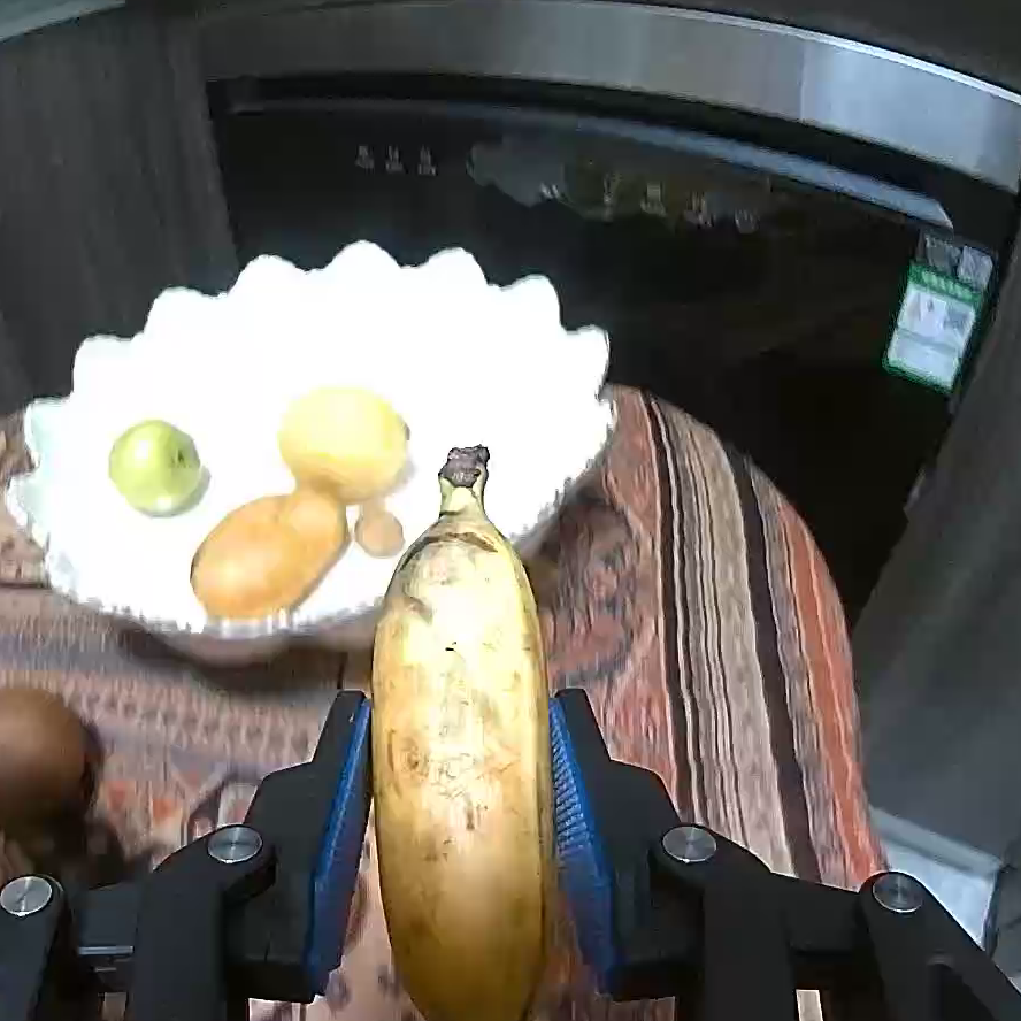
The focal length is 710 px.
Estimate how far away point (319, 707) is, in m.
0.27
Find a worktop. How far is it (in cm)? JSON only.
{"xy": [724, 561], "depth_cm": 31.1}
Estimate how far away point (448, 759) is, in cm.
9.9
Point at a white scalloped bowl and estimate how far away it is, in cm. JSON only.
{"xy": [563, 377], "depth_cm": 33.3}
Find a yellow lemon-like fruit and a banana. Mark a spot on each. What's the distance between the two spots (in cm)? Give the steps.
Yellow lemon-like fruit: at (342, 440), depth ≈ 31.5 cm
Banana: at (460, 768), depth ≈ 9.8 cm
Difference in the image plane ≈ 8.9 cm
Depth difference = 31.5 - 9.8 = 21.7 cm
Straight-line distance = √(difference in the image plane² + depth difference²) = √(8.9² + 21.7²) = 23.5 cm
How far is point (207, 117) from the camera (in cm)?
51.6
